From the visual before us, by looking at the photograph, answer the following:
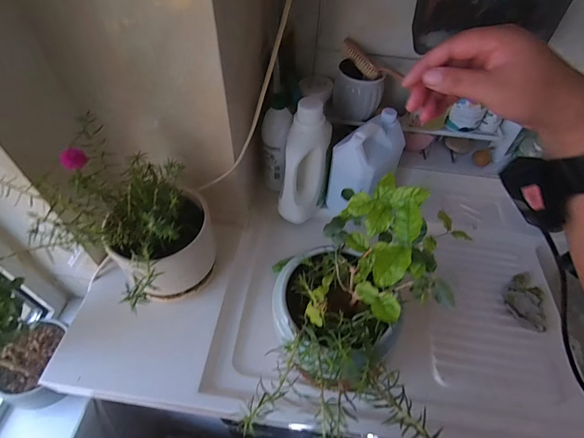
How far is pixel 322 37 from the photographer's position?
757 mm

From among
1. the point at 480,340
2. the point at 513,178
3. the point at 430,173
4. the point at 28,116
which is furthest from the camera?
the point at 430,173

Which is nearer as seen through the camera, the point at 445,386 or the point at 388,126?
the point at 445,386

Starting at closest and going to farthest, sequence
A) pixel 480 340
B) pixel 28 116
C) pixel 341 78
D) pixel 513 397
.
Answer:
pixel 28 116 < pixel 513 397 < pixel 480 340 < pixel 341 78

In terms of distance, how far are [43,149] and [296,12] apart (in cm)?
55.2

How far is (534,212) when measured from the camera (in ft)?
1.06

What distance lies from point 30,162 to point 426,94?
515mm

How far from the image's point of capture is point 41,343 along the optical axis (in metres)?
0.67

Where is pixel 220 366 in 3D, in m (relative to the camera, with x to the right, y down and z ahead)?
(-0.119, 0.246, 0.582)

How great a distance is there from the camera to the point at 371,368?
447 millimetres

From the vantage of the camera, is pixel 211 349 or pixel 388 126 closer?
pixel 211 349

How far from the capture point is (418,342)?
635 mm

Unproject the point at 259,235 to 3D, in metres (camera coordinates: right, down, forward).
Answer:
(-0.070, 0.036, 0.749)

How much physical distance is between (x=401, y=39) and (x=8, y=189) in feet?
2.32

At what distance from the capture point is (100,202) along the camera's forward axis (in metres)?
0.51

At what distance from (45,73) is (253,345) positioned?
20.64 inches

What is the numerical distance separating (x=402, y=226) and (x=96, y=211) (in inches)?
16.68

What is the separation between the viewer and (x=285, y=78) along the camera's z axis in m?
0.75

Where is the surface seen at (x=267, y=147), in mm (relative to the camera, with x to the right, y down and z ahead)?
(-53, -154, 750)

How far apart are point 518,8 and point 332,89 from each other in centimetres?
35.6

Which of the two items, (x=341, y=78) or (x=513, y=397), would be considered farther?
(x=341, y=78)

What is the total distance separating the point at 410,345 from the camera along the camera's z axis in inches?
24.96

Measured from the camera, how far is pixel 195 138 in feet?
1.93
